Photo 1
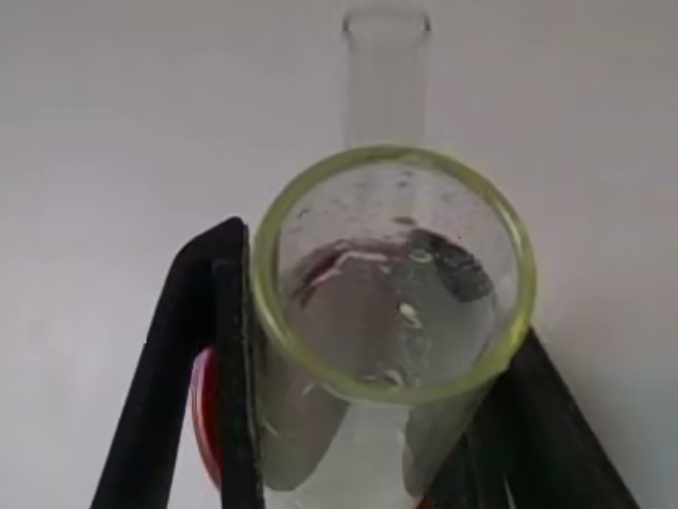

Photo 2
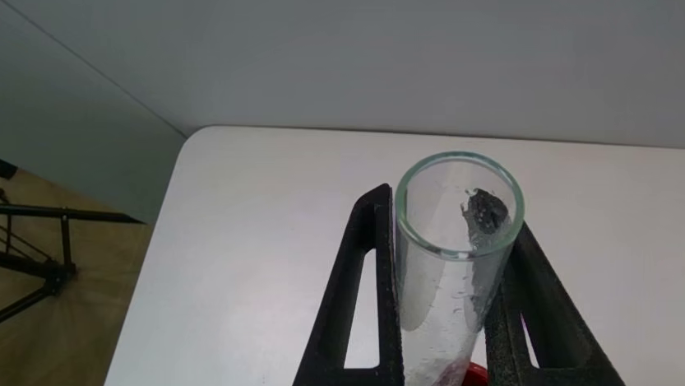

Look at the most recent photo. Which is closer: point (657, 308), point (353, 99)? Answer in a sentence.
I'd say point (657, 308).
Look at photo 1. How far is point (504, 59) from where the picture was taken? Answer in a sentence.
That's 15.1in.
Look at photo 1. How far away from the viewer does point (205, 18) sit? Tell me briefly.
About 16.2in.
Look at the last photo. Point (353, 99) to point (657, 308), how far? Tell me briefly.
About 8.9in.
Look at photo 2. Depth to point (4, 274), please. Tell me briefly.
Depth: 63.0in.
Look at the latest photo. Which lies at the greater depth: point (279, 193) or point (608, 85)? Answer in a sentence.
My answer is point (279, 193).
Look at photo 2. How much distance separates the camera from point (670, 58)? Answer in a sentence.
It's 9.5in away.
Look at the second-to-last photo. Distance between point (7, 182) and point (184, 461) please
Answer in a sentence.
The distance is about 5.3in.
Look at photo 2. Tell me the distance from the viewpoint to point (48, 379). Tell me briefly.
Somewhere near 55.1in.
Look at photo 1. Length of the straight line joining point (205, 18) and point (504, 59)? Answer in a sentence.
That's roughly 4.6in.
